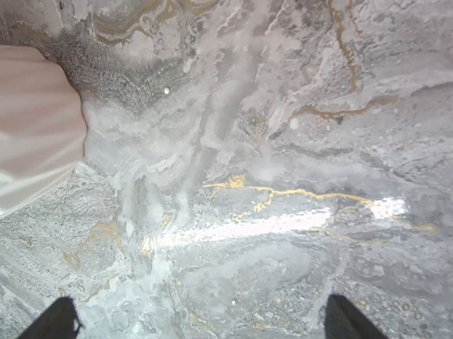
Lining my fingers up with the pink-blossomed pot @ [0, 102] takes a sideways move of 3.6 inches to the left.
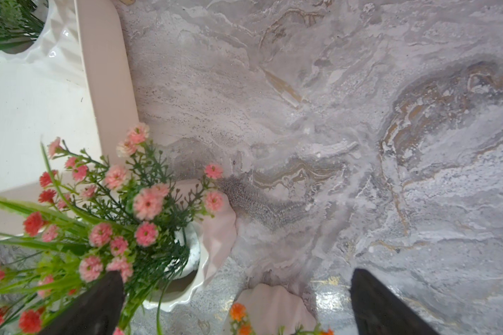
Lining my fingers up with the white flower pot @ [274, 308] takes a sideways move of 1.3 inches to the right.
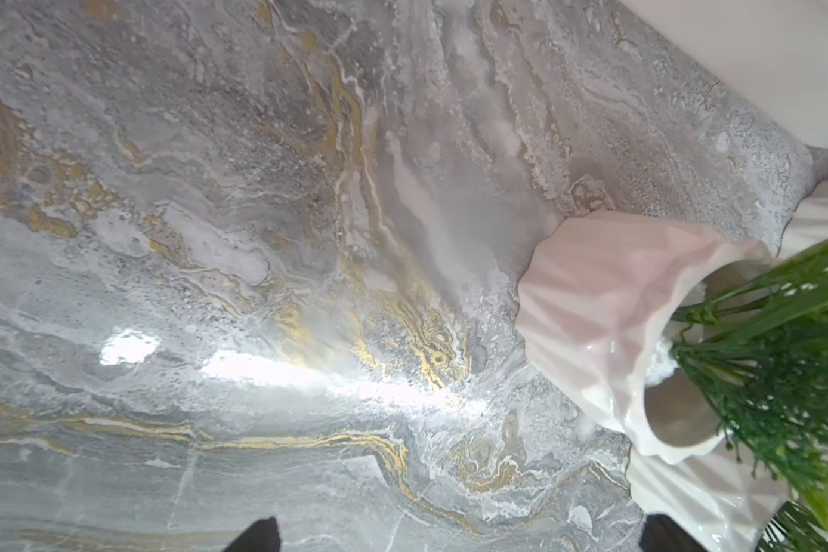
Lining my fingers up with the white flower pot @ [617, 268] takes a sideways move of 2.3 inches to the right.
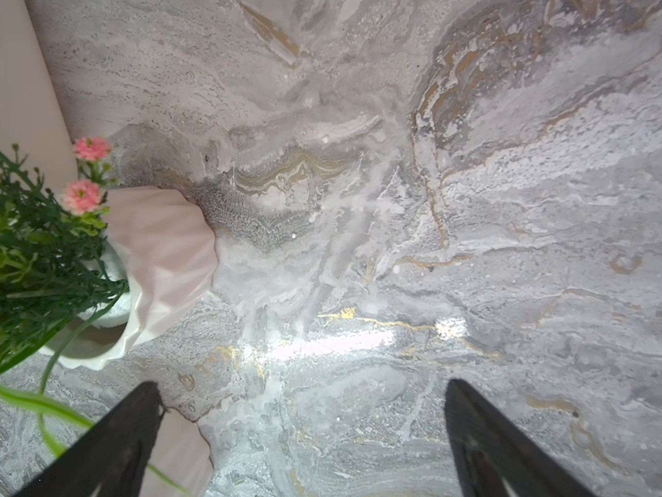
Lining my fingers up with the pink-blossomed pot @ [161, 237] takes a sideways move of 3.0 inches to the left.
